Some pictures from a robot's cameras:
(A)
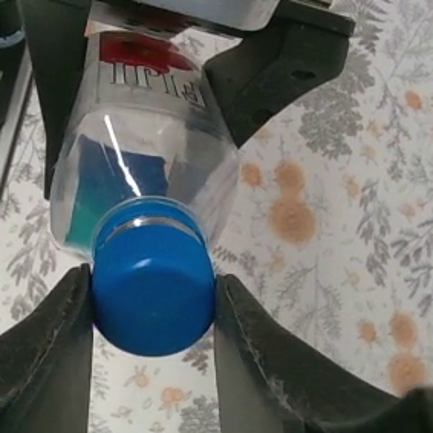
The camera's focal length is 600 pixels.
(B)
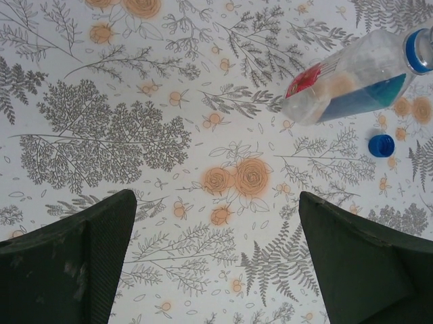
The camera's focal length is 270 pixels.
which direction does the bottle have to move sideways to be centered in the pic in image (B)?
Left.
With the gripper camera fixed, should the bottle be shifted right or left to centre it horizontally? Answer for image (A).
Right.
